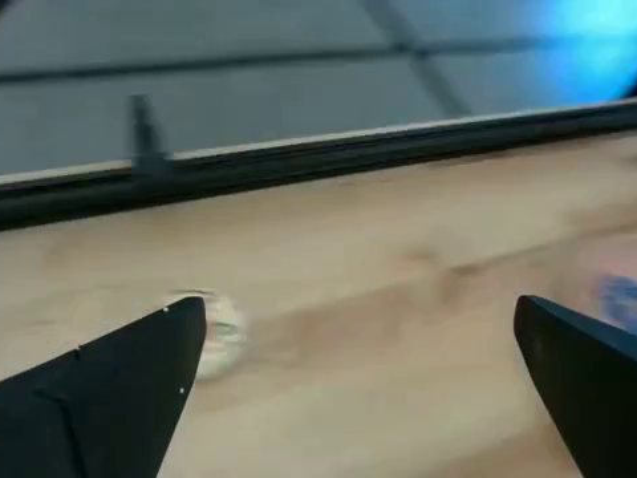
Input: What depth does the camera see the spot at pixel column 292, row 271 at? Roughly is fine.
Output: Looks like 26 centimetres.
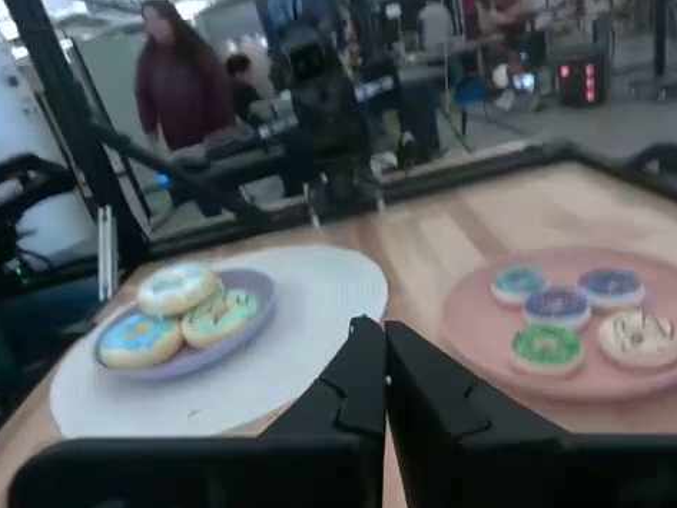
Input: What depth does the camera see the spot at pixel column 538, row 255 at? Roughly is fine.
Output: Looks like 43 centimetres.
